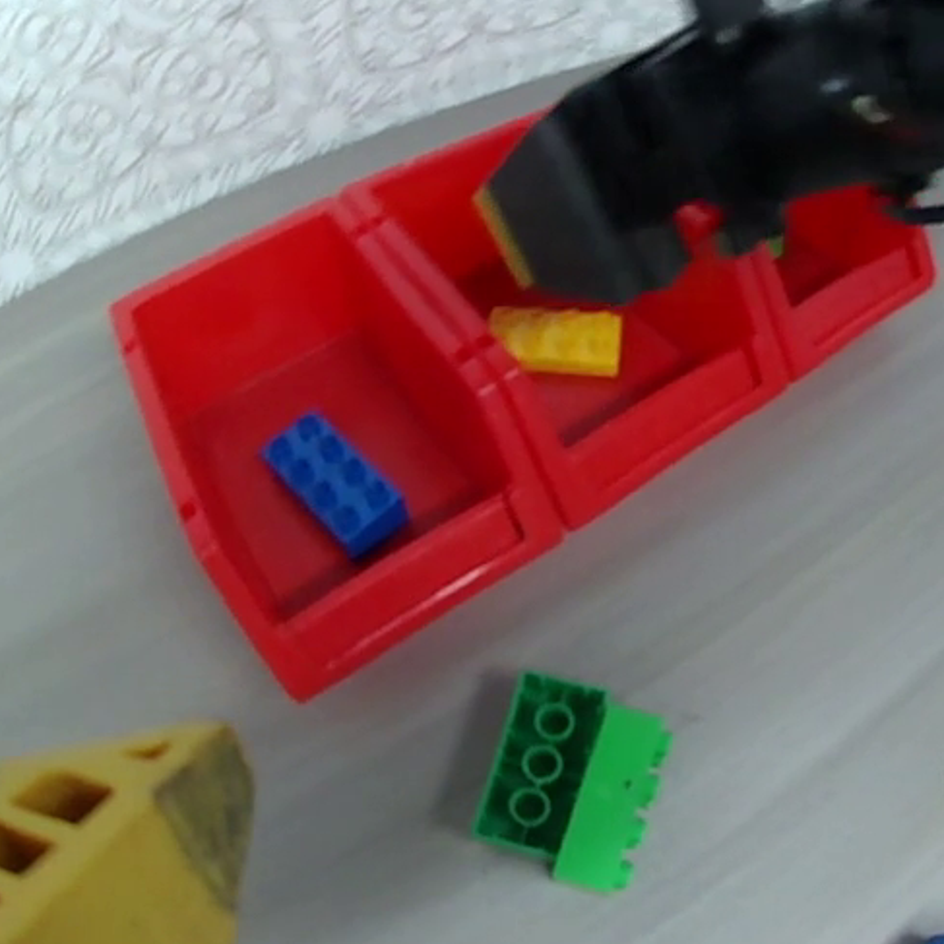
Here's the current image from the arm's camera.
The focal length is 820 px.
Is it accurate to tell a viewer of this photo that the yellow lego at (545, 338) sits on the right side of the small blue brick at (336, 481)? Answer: Yes
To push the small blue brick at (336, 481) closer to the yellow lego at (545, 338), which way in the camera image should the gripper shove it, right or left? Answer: Right
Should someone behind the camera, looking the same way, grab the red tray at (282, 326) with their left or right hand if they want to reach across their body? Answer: Right
